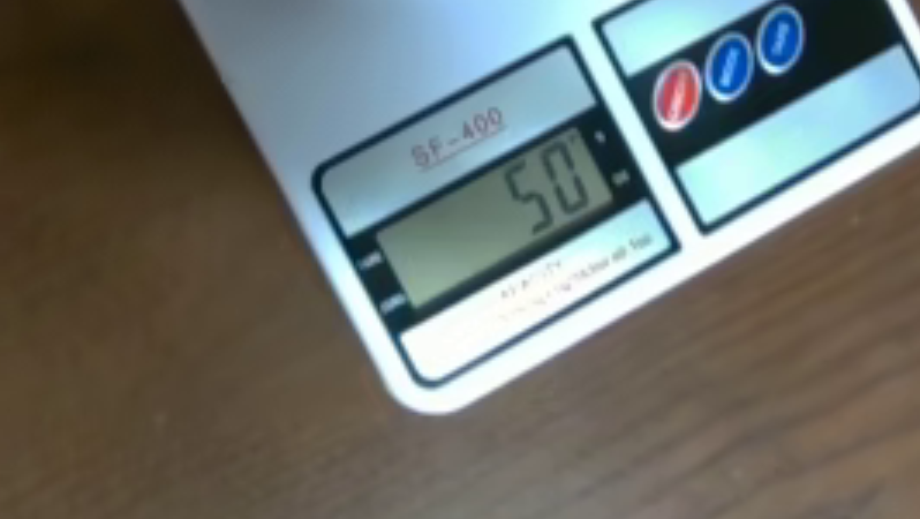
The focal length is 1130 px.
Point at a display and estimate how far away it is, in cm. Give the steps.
Position in the image: (530, 202)
Endpoints: (395, 268), (592, 167)
Span in the image = √((592 − 395)² + (268 − 167)²) = 221 px
Physical span ≈ 5.0 cm
Depth = focal length × physical span ÷ span in the image = 1130 × 5.0 ÷ 221 = 25.6 cm
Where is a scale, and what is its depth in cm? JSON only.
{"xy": [562, 36], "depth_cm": 25.7}
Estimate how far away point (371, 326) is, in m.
0.25
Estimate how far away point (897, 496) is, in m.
0.27
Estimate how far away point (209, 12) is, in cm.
24.9
